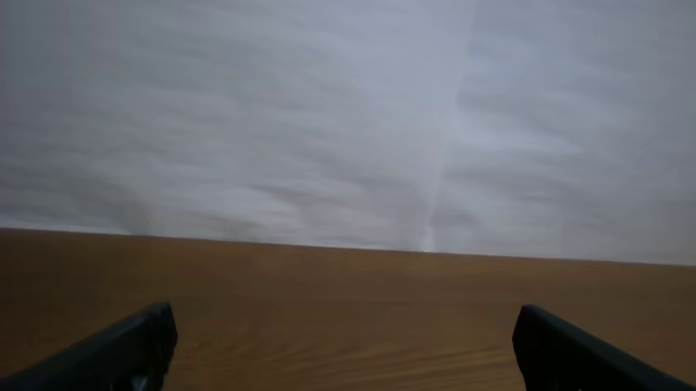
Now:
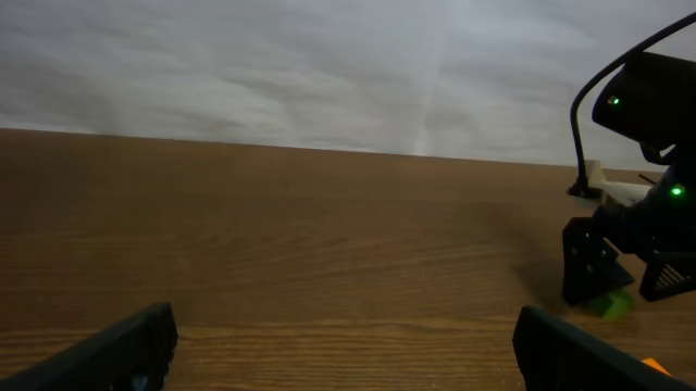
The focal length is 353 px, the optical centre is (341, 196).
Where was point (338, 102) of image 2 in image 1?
[349, 205]
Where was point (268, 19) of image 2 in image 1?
[288, 137]
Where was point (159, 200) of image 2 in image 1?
[182, 305]
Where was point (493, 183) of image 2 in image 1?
[499, 280]
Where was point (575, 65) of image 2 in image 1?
[567, 169]
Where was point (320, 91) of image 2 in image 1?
[332, 196]
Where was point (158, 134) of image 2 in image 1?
[183, 234]
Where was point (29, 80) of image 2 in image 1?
[78, 190]
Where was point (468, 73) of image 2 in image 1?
[467, 178]
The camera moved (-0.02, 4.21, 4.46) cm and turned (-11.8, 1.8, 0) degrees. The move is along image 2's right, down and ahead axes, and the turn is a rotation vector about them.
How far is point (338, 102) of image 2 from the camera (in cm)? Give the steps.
Match in image 1: (349, 205)
Lens distortion: small
Corrected for the turn = (349, 205) rotated by (11.8, -1.8, 0) degrees = (338, 132)
Shift in y = 132 − 102 = 30 px
Pixels from centre = 132 − 196 = -64 px
Depth = (focal length × move down − pixels from centre × move ahead) / shift = (353 × 4.21 − (-64) × 4.46) / 30 = (1486.13 − (-285.44)) / 30 = 1771.57 / 30 = 59.1 cm
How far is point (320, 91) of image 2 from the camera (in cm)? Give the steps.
Match in image 1: (332, 196)
Lens distortion: small
Corrected for the turn = (332, 196) rotated by (11.8, -1.8, 0) degrees = (321, 122)
Shift in y = 122 − 91 = 31 px
Pixels from centre = 122 − 196 = -74 px
Depth = (focal length × move down − pixels from centre × move ahead) / shift = (353 × 4.21 − (-74) × 4.46) / 31 = (1486.13 − (-330.04)) / 31 = 1816.17 / 31 = 58.6 cm
